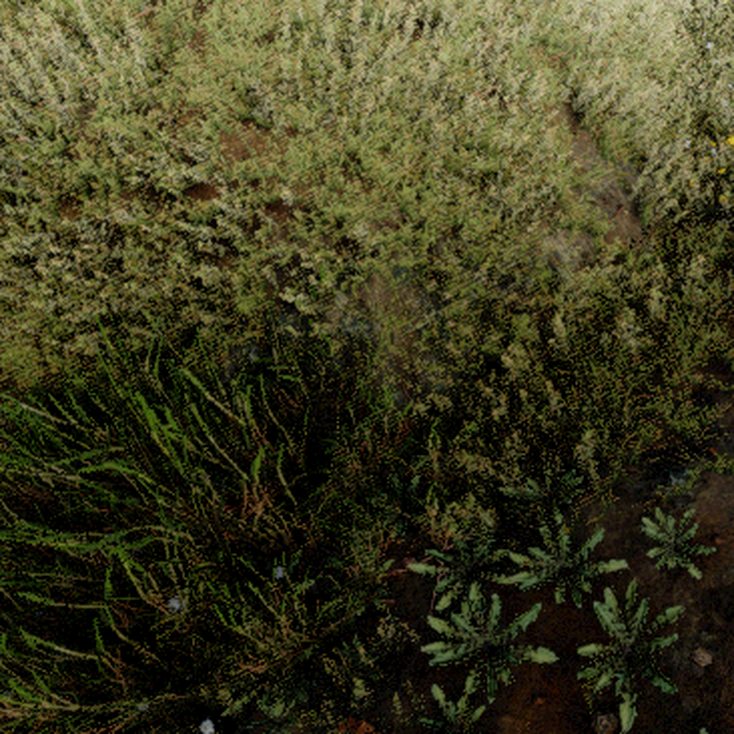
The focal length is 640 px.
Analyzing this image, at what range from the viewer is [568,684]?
60.3 inches

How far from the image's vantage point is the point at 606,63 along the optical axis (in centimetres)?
329

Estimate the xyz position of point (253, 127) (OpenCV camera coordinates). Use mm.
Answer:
(-390, -867, 2555)

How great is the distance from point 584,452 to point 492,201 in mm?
1069

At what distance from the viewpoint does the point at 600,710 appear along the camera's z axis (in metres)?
1.45

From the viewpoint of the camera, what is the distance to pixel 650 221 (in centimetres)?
263

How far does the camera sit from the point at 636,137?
9.62 ft

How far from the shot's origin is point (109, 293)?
8.23 ft

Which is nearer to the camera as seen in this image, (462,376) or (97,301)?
(462,376)

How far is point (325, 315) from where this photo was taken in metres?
2.47

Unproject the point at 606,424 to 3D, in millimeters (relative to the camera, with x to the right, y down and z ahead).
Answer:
(772, 184, 1954)

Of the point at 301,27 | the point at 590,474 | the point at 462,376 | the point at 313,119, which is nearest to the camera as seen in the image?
the point at 590,474

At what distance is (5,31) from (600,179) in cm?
220

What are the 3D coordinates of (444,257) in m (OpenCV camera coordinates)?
(0.29, -0.39, 2.35)

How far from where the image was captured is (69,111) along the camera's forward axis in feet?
8.38

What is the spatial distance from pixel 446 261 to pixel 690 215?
4.14 ft

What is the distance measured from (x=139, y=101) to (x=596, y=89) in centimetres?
183

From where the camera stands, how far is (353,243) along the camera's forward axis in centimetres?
248

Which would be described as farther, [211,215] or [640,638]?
[211,215]

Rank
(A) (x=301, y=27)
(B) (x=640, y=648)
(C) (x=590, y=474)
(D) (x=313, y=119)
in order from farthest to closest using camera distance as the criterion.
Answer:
(A) (x=301, y=27), (D) (x=313, y=119), (C) (x=590, y=474), (B) (x=640, y=648)

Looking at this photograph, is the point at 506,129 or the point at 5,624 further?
the point at 506,129

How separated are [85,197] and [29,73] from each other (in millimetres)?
440

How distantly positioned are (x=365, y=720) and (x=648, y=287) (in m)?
1.85
